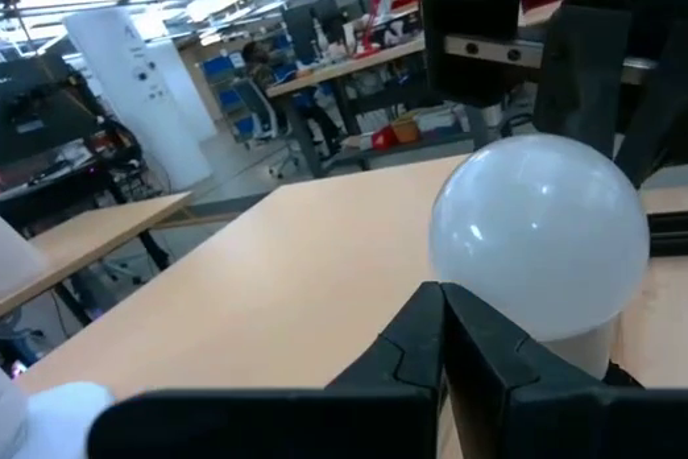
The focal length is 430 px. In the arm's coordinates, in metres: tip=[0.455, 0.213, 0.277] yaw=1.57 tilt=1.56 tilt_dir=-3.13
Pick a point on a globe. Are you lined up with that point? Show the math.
Globe: at (538, 235)
Going straight down, the gripper lands: below the image
Offset right in the image: about 0.029 m
Offset up in the image: about 0.013 m
Image right, in the arm's axes = (cos(yaw), sin(yaw)) = (cos(1.57), sin(1.57)) = (0.001, 1.000)
Image up, in the arm's axes = (-sin(yaw), cos(yaw)) = (-1.000, 0.001)
Move = offset right * image right + offset up * image up = 0.029 * (0.001, 1.000) + 0.013 * (-1.000, 0.001) = (-0.013, 0.029) m
Target = tip + move = (0.455, 0.213) + (-0.013, 0.029) = (0.442, 0.242) m
Distance to move = sqrt((-0.013)^2 + 0.029^2) = 0.032 m
Lined up (within 0.02 m)? 0.032 >= 0.02, so no
